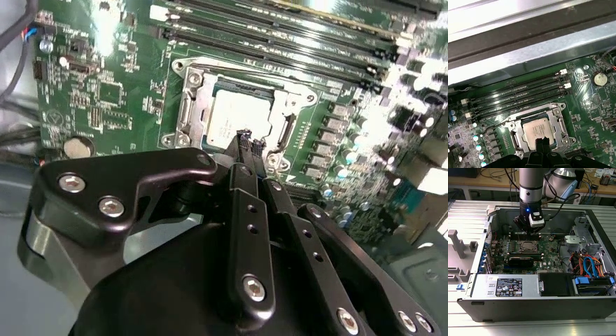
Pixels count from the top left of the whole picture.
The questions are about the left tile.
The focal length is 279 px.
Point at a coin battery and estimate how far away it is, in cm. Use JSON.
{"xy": [79, 147], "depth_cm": 21.0}
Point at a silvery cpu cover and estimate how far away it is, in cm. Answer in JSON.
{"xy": [192, 105], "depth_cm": 19.3}
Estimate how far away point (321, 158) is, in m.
0.212
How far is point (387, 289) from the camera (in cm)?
8.9
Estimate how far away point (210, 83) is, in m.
0.185
